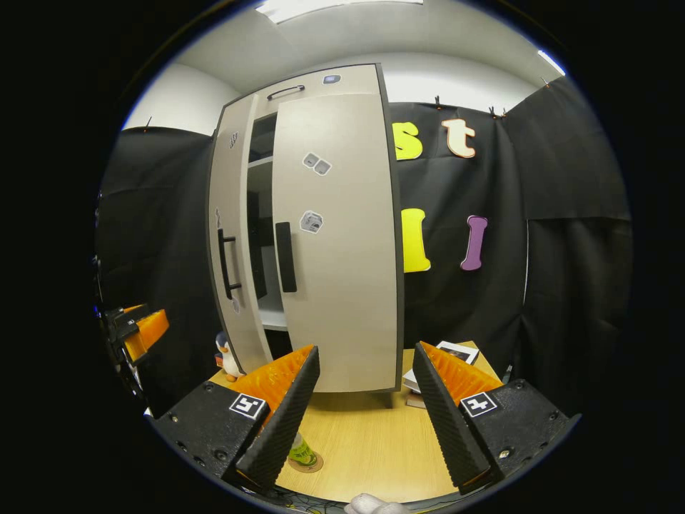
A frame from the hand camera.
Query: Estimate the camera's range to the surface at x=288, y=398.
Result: approx. 7.9 cm
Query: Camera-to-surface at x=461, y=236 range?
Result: approx. 93.4 cm
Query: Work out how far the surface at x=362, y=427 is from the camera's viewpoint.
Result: approx. 37.8 cm
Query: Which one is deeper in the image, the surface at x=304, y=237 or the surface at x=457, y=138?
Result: the surface at x=457, y=138
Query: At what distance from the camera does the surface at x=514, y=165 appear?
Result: approx. 79.2 cm
